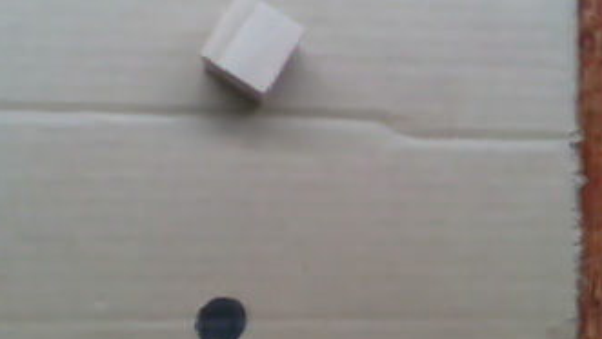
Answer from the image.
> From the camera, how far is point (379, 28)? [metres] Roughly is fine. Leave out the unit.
0.36
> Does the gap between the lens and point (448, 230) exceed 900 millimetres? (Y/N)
N
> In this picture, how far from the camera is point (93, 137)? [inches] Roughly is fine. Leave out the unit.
14
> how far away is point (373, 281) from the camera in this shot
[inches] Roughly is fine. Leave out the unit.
14
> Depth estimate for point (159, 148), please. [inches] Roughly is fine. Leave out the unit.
14
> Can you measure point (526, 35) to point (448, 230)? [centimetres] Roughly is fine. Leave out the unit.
9
